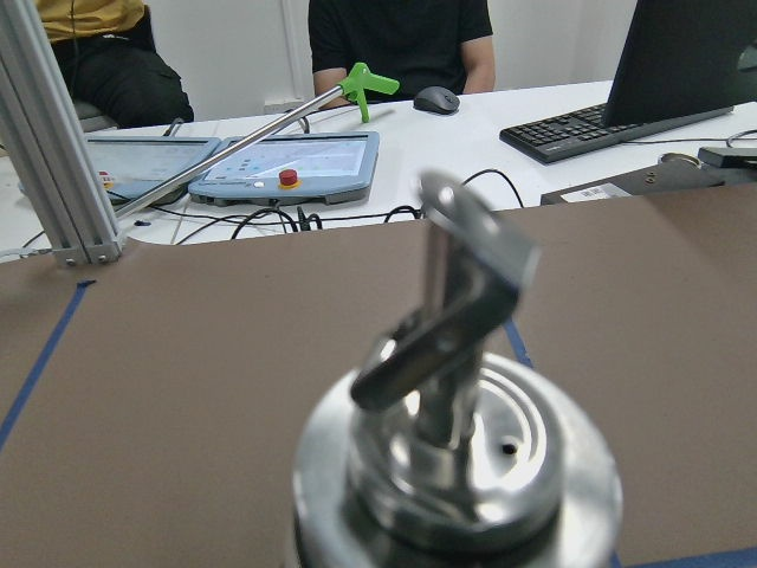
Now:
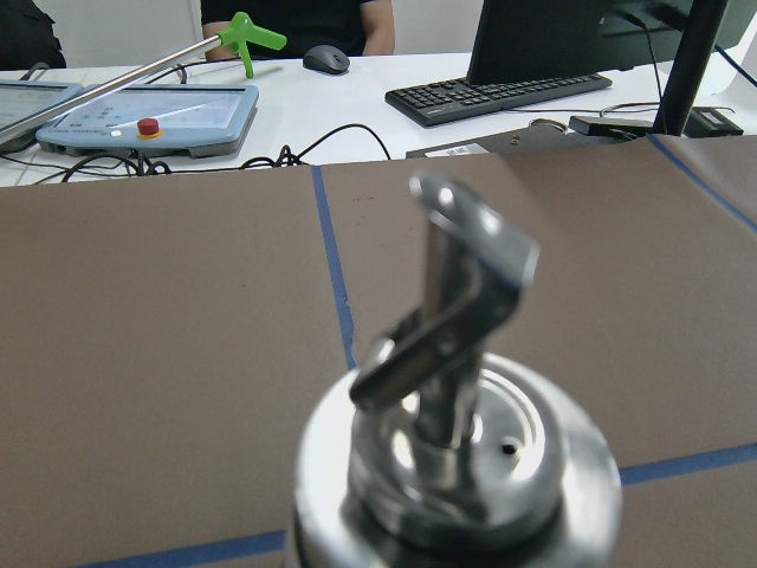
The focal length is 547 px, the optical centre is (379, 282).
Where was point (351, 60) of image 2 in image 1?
[461, 99]
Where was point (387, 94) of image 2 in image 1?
[502, 132]
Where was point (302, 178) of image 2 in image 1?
hidden
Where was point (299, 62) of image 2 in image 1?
[409, 103]
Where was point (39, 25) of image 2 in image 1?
[171, 83]
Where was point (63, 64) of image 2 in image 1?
[192, 117]
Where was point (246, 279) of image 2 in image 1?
hidden
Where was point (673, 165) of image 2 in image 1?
out of view
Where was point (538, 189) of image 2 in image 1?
[693, 233]
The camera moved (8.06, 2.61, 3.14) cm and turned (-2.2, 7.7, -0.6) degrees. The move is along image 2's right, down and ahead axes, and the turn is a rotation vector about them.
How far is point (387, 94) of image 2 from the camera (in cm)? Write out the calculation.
In image 1: (502, 132)
Lens distortion: small
With the camera's turn undone = (502, 132) rotated by (2.2, -7.7, 0.6) degrees = (429, 113)
Parallax in x = 429 - 387 = 42 px
Pixels from centre = 429 - 379 = 50 px
Depth = (focal length × move right - pixels from centre × move ahead) / parallax = (547 × 8.06 - 50 × 3.14) / 42 = (4408.82 - 157) / 42 = 4251.82 / 42 = 101.2 cm
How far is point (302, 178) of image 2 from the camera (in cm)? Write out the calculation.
In image 1: hidden, so can't triangulate
Depth by eye ≈ 56.9 cm
